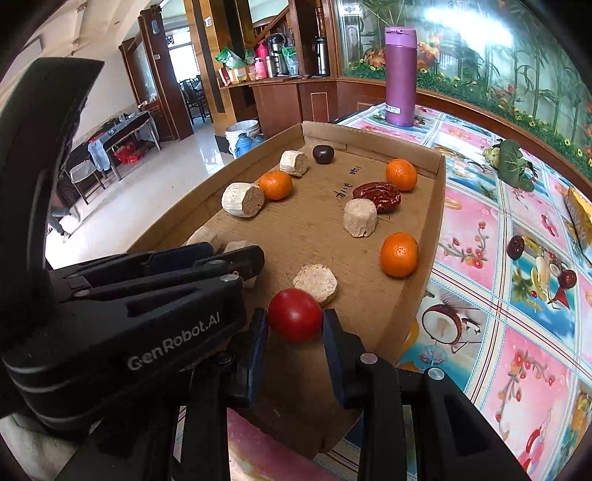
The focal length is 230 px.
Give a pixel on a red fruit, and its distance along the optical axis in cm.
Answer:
[295, 320], 11.1 cm

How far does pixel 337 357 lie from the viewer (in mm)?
82

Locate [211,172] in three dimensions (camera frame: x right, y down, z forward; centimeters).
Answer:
(-76.7, -77.8, 194.0)

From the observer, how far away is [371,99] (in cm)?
104.1

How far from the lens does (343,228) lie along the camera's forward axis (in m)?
0.19

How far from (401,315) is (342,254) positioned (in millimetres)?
69

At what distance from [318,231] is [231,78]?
1.92 m

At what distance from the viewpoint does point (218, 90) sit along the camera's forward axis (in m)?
1.58

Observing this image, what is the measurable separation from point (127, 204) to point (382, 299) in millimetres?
2537

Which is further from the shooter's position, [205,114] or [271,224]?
[205,114]

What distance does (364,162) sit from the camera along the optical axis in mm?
262

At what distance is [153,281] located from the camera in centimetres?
7.0

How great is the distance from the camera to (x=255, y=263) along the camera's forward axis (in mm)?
138

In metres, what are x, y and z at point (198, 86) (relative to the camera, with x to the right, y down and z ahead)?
(-1.748, -3.117, 3.072)

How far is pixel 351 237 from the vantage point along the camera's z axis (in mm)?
183

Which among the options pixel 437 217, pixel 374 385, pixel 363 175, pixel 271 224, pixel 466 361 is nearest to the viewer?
pixel 374 385

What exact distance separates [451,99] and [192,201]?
1280mm

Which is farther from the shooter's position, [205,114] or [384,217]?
[205,114]
